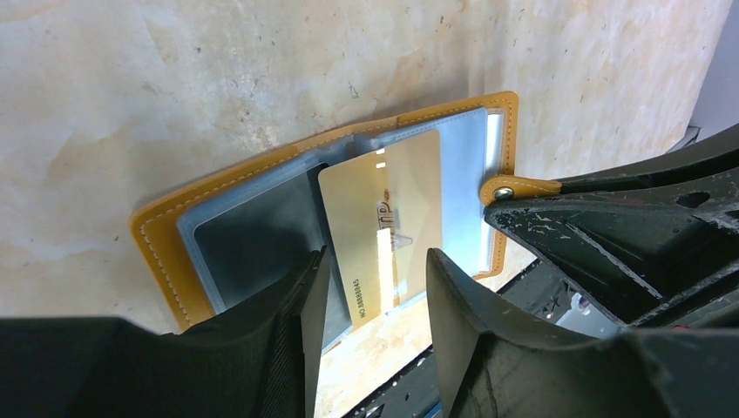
To get my fingers lined up with the card holder at x=165, y=222, which way and how far do I move sideways?
Answer: Close to 2.5 inches left.
How long is a straight line from the fingertips to the gold card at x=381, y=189?
Answer: Roughly 1.1 inches.
Depth of the card holder at x=165, y=222 from the viewer?
Answer: Close to 4.4 inches.
